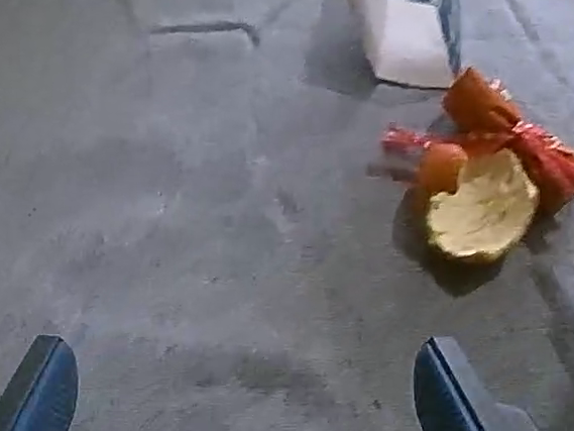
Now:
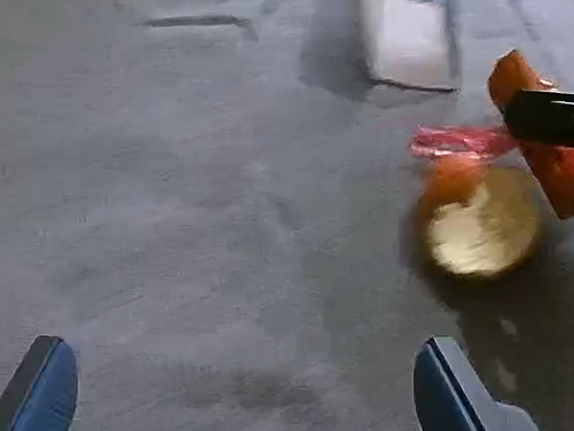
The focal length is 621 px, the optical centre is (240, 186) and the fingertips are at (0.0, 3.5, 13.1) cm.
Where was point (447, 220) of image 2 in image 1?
[445, 208]
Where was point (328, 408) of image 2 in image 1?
[330, 390]
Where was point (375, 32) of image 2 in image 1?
[378, 35]
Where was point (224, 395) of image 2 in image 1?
[227, 378]
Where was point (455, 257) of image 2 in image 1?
[453, 243]
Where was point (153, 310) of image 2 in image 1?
[158, 299]
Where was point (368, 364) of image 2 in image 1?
[370, 349]
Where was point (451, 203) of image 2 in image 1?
[449, 192]
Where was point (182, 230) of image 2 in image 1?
[187, 223]
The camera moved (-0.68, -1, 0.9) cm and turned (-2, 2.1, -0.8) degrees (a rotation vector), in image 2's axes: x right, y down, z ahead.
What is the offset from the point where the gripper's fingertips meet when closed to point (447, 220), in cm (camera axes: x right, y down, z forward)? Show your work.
In image 1: (445, 208)
Lens distortion: small
Corrected for the turn = (445, 208) rotated by (2, -2.1, 0.8) degrees = (420, 189)
Parallax in y = 189 - 220 = -31 px
Pixels from centre = 189 - 186 = 3 px
Depth = (focal length * move down - pixels from centre * move ahead) / parallax = (621 * (-1) - 3 * 0.9) / (-31) = (-621 - 2.7) / (-31) = -623.7 / (-31) = 20.1 cm
Right of the camera ~ 7.0 cm
Down from the camera ~ 1.2 cm
From the fingertips = (right, down, depth) - fingertips = (7.0, 1.2, 20.1) - (0.0, 3.5, 13.1) = (7.0, -2.3, 7.0) cm
Would closing now pinch that exact spot? no
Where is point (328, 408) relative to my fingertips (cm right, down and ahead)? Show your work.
In image 1: (330, 390)
Lens distortion: large, but it mostly cancels out here
Corrected for the turn = (330, 390) rotated by (2, -2.1, 0.8) degrees = (303, 366)
Parallax in y = 366 - 408 = -42 px
Pixels from centre = 366 - 186 = 180 px
Depth = (focal length * move down - pixels from centre * move ahead) / parallax = (621 * (-1) - 180 * 0.9) / (-42) = (-621 - 162) / (-42) = -783 / (-42) = 18.6 cm
Right of the camera ~ 2.8 cm
Down from the camera ~ 7.0 cm
From the fingertips = (right, down, depth) - fingertips = (2.8, 7.0, 18.6) - (0.0, 3.5, 13.1) = (2.8, 3.5, 5.5) cm
Would closing now pinch that exact spot? no
